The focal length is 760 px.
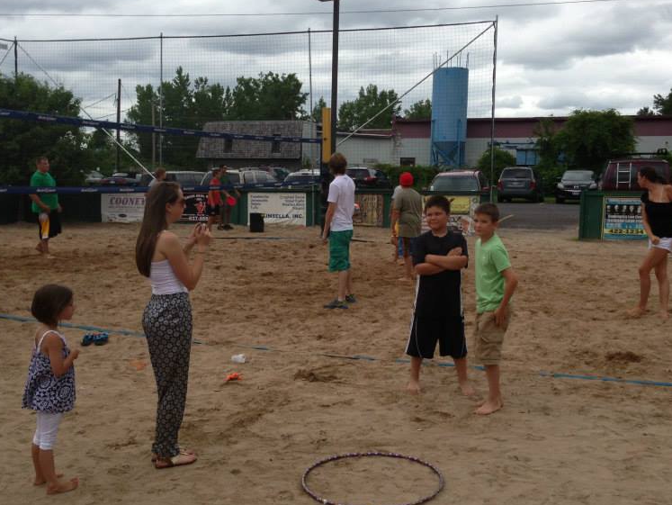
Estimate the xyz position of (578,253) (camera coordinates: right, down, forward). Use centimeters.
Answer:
(463, 2, 1445)

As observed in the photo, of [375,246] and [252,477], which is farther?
[375,246]

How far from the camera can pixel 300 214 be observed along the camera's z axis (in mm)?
20042

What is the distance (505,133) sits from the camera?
136ft

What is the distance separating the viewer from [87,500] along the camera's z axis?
395 centimetres

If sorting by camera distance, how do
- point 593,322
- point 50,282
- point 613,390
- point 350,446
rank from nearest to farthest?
point 350,446, point 613,390, point 593,322, point 50,282

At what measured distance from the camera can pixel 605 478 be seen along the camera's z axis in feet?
13.6

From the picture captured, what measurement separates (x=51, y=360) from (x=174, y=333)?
65 cm

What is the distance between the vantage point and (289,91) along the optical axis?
3391cm

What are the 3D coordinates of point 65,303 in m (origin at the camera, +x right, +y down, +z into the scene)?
(-1.43, 0.27, 4.01)

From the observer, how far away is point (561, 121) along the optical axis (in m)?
39.9

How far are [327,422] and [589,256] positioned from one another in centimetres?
1005

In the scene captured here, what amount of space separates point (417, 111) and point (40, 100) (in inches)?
400

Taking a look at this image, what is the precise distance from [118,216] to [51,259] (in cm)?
879

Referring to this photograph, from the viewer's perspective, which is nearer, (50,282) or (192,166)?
(50,282)

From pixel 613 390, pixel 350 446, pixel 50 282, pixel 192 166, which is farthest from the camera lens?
pixel 192 166

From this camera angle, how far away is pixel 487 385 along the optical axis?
604 centimetres

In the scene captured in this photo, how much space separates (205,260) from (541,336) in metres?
6.93

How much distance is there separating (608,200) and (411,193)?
8036mm

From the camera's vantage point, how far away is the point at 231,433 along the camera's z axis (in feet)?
16.2

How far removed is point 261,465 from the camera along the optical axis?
4.39m

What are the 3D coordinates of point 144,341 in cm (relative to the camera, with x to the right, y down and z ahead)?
(-187, 87, 742)

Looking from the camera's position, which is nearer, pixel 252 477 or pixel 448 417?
pixel 252 477
